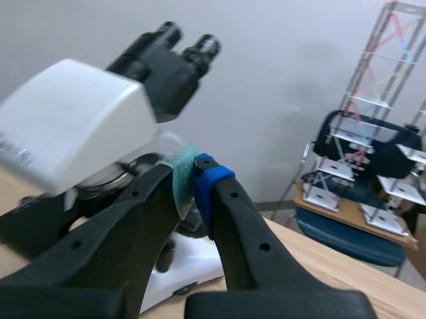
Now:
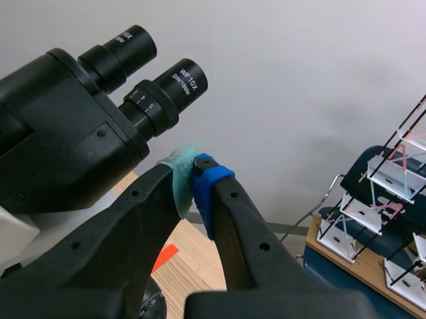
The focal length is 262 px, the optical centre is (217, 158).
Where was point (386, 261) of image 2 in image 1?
[362, 205]
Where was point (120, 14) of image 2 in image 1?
[90, 35]
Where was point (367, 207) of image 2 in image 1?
[338, 162]
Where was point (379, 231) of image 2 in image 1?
[352, 178]
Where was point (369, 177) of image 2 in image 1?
[333, 134]
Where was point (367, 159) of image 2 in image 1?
[328, 121]
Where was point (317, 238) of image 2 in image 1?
[303, 198]
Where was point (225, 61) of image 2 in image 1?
hidden
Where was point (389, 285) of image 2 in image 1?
[369, 222]
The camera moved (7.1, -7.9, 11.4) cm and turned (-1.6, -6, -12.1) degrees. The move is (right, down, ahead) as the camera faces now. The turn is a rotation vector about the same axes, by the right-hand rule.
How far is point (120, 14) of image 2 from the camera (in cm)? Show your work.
Same point in image 1: (90, 35)
Lens distortion: small
Corrected for the turn = (90, 35) rotated by (1.6, 6, 12.1) degrees = (149, 10)
Parallax in x = 149 - 120 = 29 px
Pixels from centre = 149 - 217 = -68 px
Depth = (focal length · move right - pixels from centre · move ahead) / parallax = (262 · 7.1 - (-68) · 11.4) / 29 = (1860.2 - (-775.2)) / 29 = 2635.4 / 29 = 90.9 cm
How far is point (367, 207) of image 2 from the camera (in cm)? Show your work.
Same point in image 1: (338, 162)
Lens distortion: small
Corrected for the turn = (338, 162) rotated by (1.6, 6, 12.1) degrees = (370, 184)
Parallax in y = 184 - 207 = -23 px
Pixels from centre = 184 - 158 = 26 px
Depth = (focal length · move down - pixels from centre · move ahead) / parallax = (262 · (-7.9) - 26 · 11.4) / (-23) = (-2069.8 - 296.4) / (-23) = -2366.2 / (-23) = 102.9 cm
